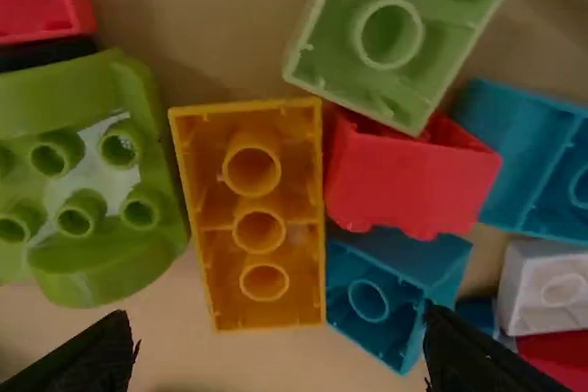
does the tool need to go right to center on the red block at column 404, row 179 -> yep
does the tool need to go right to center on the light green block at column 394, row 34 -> yep
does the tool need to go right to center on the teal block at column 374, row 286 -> yep
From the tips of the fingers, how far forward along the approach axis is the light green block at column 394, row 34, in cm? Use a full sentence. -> The forward distance from the fingertips along the approach axis to the light green block at column 394, row 34 is 1.9 centimeters.
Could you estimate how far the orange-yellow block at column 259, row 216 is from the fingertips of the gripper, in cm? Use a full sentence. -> The orange-yellow block at column 259, row 216 sits 2.9 centimeters from the gripper's fingertips.
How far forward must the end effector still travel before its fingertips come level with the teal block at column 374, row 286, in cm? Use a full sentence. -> The fingertips would come level with the teal block at column 374, row 286 after a forward move of 2.2 centimeters.
